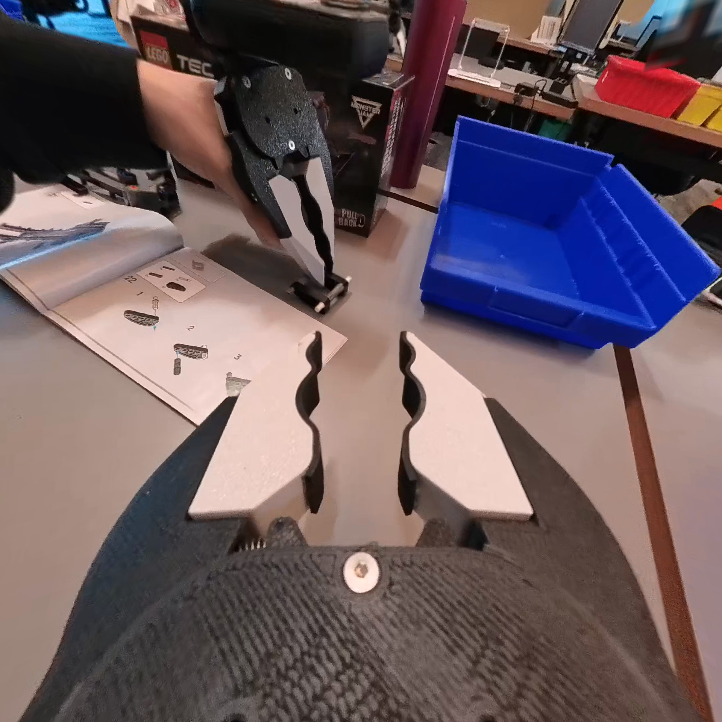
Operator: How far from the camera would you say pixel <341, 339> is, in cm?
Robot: That's 26.2 cm.
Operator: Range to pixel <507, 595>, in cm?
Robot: That's 4.7 cm.
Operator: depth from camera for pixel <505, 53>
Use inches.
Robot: I'd estimate 104.0 in.
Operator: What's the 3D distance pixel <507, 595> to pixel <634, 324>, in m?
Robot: Roughly 0.304 m in a straight line.
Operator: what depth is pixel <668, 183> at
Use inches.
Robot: The camera is 59.2 in from pixel <668, 183>.
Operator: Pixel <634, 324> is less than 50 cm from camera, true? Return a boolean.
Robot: true
